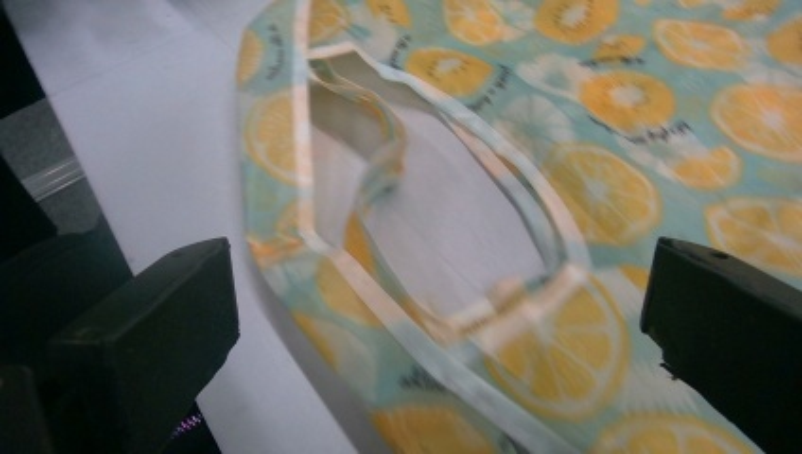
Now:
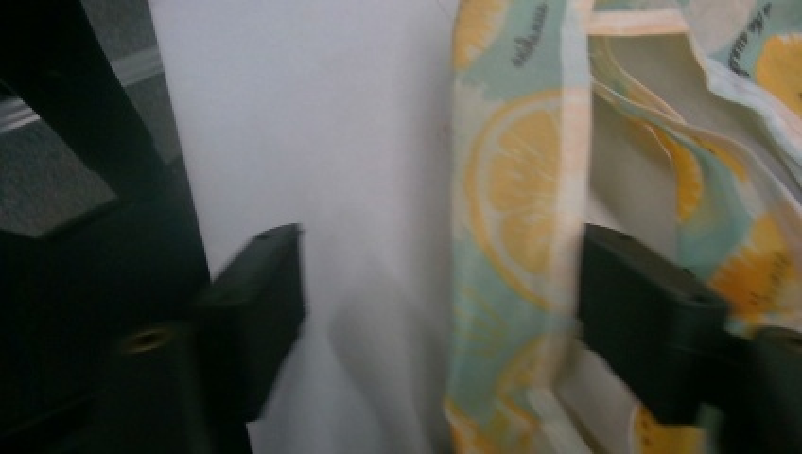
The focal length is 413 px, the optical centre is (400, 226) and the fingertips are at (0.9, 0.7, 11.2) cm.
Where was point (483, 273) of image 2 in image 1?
[258, 173]
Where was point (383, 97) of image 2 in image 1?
[216, 122]
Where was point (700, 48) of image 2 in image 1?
[372, 58]
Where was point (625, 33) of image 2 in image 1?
[327, 56]
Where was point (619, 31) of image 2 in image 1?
[324, 55]
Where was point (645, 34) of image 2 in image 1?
[337, 55]
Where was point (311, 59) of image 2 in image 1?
[167, 111]
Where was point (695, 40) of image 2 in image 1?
[366, 55]
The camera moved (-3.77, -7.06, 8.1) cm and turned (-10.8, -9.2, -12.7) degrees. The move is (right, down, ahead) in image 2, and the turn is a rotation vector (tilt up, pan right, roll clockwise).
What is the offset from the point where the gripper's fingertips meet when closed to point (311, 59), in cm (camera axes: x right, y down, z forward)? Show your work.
Match in image 1: (167, 111)
Lens distortion: small
Corrected for the turn = (167, 111) rotated by (10.8, 9.2, 12.7) degrees = (271, -10)
Disparity in y = -10 - 59 = -69 px
Pixels from centre = -10 - 226 = -236 px
Depth = (focal length × move down - pixels from centre × move ahead) / disparity = (413 × (-7.06) - (-236) × 8.1) / (-69) = (-2915.78 - (-1911.6)) / (-69) = -1004.18 / (-69) = 14.6 cm
Right of the camera = (x - centre x) × depth / focal length = (311 - 400) × 14.6 / 413 = -3.1 cm
Down from the camera = (y - centre y) × depth / focal length = (59 - 226) × 14.6 / 413 = -5.9 cm
Offset = (right, down, depth) - fingertips = (-3.1, -5.9, 14.6) - (0.9, 0.7, 11.2) = (-4.0, -6.6, 3.4) cm
Would closing now pinch that exact spot? no
